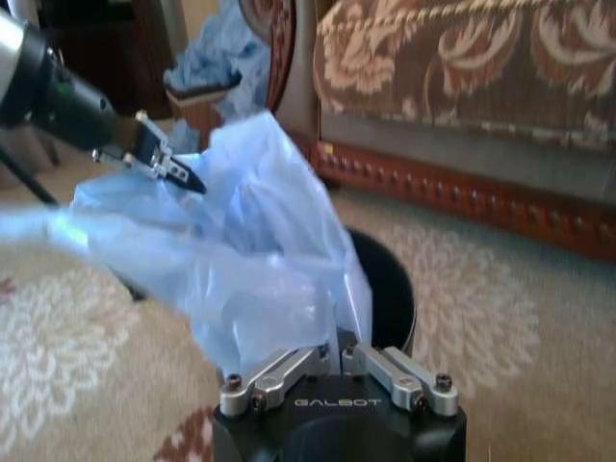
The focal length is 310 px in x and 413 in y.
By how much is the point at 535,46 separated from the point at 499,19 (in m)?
0.070

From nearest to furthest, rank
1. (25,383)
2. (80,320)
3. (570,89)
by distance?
(570,89) → (25,383) → (80,320)

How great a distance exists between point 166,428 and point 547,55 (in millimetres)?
779

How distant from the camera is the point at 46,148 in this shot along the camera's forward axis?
4.638 feet

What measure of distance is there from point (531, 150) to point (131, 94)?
2.177m

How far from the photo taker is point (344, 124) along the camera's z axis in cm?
87.5

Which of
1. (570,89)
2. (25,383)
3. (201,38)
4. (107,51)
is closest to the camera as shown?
(570,89)

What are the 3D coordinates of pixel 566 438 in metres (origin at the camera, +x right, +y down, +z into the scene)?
(0.378, 0.225, 0.460)

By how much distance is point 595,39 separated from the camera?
0.480 m

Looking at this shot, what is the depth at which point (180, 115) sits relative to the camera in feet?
4.710

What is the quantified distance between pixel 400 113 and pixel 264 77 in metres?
0.780

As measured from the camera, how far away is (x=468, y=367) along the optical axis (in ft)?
1.831

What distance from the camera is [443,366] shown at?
56.1 cm

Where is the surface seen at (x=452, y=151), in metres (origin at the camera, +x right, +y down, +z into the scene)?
(0.329, -0.147, 0.725)

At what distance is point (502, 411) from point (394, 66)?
52.7 centimetres

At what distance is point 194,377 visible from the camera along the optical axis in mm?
581

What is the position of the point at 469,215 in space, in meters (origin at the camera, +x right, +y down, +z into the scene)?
(0.373, -0.037, 0.737)

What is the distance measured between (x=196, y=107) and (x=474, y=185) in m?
1.185

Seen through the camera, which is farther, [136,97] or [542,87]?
[136,97]

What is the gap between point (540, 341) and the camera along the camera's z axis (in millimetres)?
583

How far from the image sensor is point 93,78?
6.107 ft

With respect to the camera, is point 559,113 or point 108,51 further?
point 108,51

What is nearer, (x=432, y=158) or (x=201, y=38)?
(x=432, y=158)
